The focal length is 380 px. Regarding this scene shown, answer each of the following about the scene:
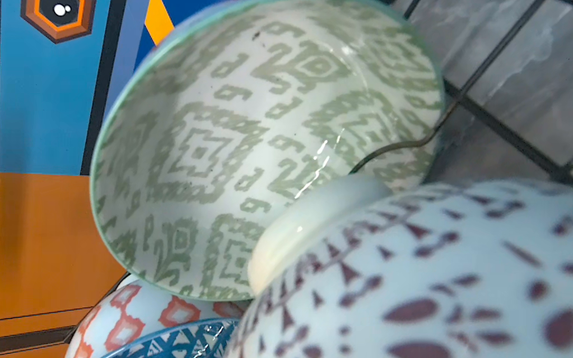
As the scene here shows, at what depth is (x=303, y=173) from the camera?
0.18 meters

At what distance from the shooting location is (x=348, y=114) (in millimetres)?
162

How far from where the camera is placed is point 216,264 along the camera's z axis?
0.528ft

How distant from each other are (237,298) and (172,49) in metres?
0.10

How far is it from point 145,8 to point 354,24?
20.9 cm

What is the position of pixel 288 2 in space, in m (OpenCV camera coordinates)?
(0.000, -0.040, 0.095)

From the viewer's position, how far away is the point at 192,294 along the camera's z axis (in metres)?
0.15

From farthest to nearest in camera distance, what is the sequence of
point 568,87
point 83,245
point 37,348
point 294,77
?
point 37,348 > point 83,245 > point 294,77 > point 568,87

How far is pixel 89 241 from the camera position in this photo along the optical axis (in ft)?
1.24

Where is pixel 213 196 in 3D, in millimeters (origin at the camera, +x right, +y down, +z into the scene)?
(-34, 8, 166)

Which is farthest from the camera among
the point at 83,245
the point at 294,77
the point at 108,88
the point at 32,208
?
the point at 83,245

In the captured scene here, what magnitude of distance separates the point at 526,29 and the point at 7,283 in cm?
45.5

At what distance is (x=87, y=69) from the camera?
274 millimetres

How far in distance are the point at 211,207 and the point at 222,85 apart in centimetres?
5.0

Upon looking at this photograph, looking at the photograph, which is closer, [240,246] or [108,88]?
[240,246]

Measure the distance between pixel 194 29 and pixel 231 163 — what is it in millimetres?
81

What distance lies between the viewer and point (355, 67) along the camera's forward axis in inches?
5.74

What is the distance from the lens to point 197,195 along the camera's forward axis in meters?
0.16

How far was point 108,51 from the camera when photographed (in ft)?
0.90

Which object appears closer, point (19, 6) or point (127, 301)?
point (127, 301)

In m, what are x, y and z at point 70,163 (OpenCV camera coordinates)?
(-0.191, -0.013, 0.313)

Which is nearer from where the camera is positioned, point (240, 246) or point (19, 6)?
point (240, 246)

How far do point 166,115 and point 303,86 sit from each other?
56 millimetres
